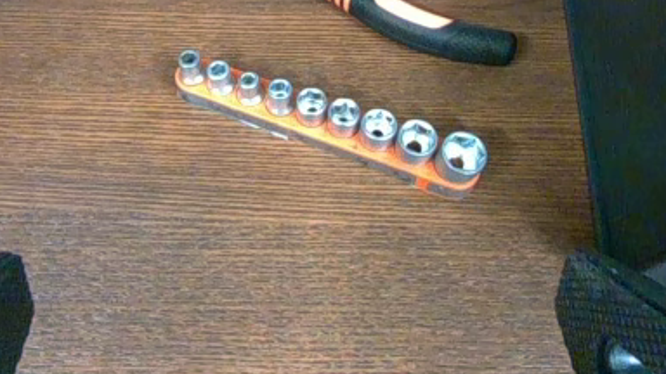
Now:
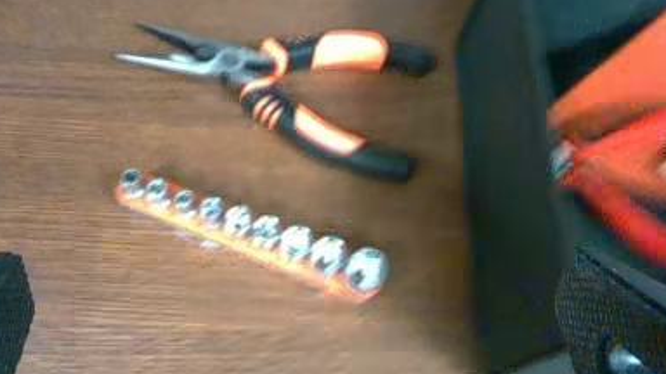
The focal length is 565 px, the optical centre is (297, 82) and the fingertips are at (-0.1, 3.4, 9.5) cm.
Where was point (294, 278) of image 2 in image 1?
[378, 168]
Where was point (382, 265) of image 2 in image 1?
[479, 153]
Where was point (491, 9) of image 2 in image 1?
out of view
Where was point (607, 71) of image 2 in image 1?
out of view
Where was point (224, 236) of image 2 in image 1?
[296, 122]
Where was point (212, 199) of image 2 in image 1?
[280, 81]
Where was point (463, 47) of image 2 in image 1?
out of view
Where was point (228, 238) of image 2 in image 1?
[300, 124]
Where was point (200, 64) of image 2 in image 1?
out of view
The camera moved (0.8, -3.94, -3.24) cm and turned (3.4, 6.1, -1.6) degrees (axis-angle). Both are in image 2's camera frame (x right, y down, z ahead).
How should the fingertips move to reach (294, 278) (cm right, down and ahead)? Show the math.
Same point in image 1: (378, 168)
Lens distortion: small
Without the rotation = (378, 168) rotated by (-3.4, -6.1, 1.6) degrees = (315, 203)
Disparity in y = 203 - 278 = -75 px
Pixels from centre = 203 - 82 = 121 px
Depth = (focal length * move down - pixels from centre * move ahead) / disparity = (565 * (-3.94) - 121 * (-3.24)) / (-75) = (-2226.1 - (-392.04)) / (-75) = -1834.06 / (-75) = 24.5 cm
Right of the camera = (x - centre x) * depth / focal length = (294 - 297) * 24.5 / 565 = -0.1 cm
Down from the camera = (y - centre y) * depth / focal length = (278 - 82) * 24.5 / 565 = 8.5 cm
From the fingertips = (right, down, depth) - fingertips = (-0.1, 8.5, 24.5) - (-0.1, 3.4, 9.5) = (0.0, 5.1, 15.0) cm
Between the fingers? no
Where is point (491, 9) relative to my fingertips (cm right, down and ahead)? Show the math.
Same point in image 1: out of view, so can't triangulate
Depth ~ 27.3 cm
Right of the camera = (x - centre x) * depth / focal length = (491 - 297) * 27.3 / 565 = 9.4 cm
Down from the camera = (y - centre y) * depth / focal length = (9 - 82) * 27.3 / 565 = -3.5 cm
From the fingertips = (right, down, depth) - fingertips = (9.4, -3.5, 27.3) - (-0.1, 3.4, 9.5) = (9.5, -6.9, 17.8) cm
Between the fingers? no
